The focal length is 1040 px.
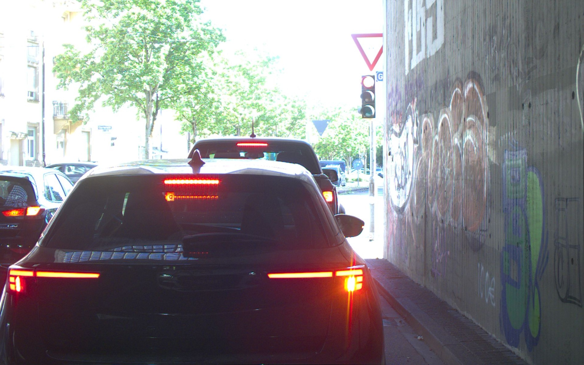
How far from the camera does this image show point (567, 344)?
6653 millimetres

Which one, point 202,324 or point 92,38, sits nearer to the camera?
point 202,324

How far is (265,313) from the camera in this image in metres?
4.30

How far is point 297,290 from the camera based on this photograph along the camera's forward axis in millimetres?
4371

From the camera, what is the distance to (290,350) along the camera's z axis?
4.29 m

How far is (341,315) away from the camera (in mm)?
4469

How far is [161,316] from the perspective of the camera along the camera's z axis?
427 cm

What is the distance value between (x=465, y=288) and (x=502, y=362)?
8.10ft

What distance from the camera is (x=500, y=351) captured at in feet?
26.2

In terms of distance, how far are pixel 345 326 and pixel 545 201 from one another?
3185 millimetres

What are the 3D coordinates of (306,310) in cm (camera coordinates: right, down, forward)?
(7, 55, 436)

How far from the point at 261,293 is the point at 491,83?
5.16m

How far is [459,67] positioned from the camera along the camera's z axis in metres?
10.4

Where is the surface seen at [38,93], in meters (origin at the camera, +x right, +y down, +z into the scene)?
(-14.22, -4.78, 58.87)

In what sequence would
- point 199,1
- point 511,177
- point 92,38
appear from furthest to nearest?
point 92,38 → point 199,1 → point 511,177

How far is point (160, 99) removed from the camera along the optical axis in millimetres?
58052

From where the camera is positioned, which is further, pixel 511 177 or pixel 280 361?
pixel 511 177

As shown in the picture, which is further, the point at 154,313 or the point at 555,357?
the point at 555,357

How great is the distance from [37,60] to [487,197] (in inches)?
2070

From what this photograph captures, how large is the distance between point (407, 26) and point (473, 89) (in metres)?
4.85

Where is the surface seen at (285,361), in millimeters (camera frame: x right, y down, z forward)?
(-20, 781, 4483)

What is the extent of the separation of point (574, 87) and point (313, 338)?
294 cm

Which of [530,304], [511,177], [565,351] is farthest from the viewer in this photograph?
[511,177]
